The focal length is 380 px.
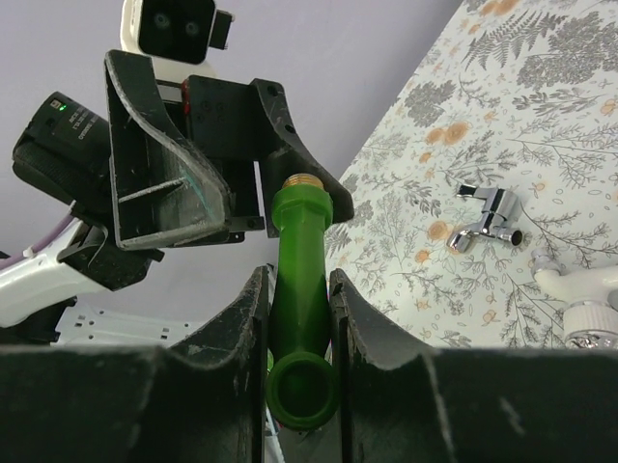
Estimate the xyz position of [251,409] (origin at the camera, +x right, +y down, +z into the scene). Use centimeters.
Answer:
(-1.2, 3.9, 8.3)

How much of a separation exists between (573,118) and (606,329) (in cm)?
24.9

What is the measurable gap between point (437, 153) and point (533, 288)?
265 millimetres

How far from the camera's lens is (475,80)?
0.57 meters

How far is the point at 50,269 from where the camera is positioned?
339mm

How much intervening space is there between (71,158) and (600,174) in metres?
0.45

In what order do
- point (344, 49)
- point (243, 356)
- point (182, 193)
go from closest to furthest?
point (243, 356) → point (182, 193) → point (344, 49)

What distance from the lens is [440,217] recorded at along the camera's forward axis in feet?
1.63

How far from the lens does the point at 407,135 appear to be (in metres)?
0.65

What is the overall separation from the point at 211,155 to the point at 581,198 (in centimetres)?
35.2

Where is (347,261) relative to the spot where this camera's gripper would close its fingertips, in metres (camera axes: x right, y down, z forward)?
(0.067, 0.030, 0.470)

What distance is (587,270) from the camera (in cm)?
31.0

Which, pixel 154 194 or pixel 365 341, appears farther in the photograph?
pixel 154 194

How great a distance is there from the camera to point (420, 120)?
24.99 inches

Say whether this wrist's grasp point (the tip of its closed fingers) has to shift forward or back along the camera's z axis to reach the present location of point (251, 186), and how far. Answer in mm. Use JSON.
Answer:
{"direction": "forward", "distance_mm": 97}

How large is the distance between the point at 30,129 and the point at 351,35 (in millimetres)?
634

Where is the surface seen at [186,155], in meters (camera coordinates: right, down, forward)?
(-0.051, -0.032, 0.158)

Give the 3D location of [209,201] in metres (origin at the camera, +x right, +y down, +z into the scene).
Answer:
(-0.038, -0.012, 0.145)

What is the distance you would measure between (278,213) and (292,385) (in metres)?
0.07

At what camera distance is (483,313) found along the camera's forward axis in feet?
1.28

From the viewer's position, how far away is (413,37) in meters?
0.77

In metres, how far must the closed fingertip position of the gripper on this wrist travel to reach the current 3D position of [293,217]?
0.03

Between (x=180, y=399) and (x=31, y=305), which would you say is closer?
(x=180, y=399)

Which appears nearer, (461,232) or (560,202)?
(560,202)

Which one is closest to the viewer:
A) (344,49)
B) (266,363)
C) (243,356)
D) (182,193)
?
(243,356)

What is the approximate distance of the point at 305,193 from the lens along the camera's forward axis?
0.519ft

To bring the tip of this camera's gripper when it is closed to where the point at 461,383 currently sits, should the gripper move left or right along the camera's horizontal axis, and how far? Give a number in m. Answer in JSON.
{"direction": "right", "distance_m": 0.016}
